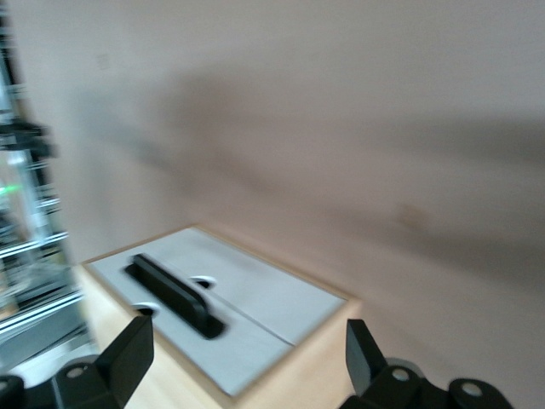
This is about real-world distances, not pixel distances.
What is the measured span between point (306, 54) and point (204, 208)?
12.79 inches

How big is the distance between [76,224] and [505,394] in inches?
52.22

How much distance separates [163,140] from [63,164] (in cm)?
72.0

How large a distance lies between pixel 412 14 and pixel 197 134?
0.359 metres

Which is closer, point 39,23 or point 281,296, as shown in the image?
point 281,296

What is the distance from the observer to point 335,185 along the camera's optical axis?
1.254 ft

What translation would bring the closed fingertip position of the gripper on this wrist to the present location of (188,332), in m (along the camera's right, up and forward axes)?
(-0.080, -0.074, 0.181)

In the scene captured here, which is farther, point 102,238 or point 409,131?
point 102,238

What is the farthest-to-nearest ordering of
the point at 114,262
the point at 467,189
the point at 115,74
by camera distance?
the point at 115,74 → the point at 114,262 → the point at 467,189

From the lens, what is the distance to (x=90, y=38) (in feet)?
2.339

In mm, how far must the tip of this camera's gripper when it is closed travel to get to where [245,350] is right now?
176

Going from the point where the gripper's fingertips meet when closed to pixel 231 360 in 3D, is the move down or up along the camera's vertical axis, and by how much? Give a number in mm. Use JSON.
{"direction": "down", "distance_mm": 85}

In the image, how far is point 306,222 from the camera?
42.8cm

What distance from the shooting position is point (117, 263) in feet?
1.589

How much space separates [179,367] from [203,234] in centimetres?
29.4

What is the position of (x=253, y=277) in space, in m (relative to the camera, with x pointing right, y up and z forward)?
(-0.029, -0.096, 0.444)

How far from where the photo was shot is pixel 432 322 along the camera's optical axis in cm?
34.4

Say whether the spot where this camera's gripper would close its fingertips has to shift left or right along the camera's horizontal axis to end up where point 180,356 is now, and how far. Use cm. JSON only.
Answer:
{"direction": "left", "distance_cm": 7.9}

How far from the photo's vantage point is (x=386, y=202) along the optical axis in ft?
1.127

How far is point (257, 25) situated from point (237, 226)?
0.289 metres

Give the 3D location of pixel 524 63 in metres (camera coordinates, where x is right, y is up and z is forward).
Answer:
(0.182, 0.104, 0.238)

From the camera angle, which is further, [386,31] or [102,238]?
[102,238]

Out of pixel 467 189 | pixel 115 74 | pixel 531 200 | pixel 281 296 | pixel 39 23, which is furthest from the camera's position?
pixel 39 23

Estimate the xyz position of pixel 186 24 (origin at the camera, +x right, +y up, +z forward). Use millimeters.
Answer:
(-130, 268, 483)

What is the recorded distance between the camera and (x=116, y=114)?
0.730m

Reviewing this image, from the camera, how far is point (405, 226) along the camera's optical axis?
33.6 cm

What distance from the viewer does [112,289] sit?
42.3 cm
